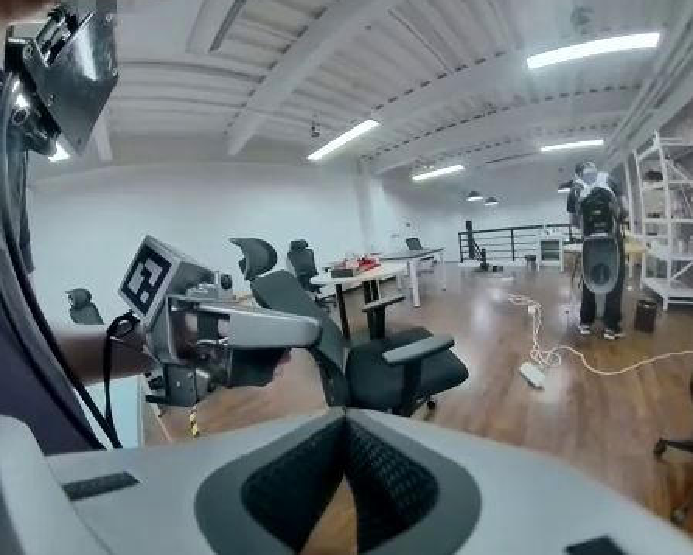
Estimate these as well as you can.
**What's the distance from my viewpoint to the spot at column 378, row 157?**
About 474cm

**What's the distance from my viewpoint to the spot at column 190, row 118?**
About 223cm

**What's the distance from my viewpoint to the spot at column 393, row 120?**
About 290cm

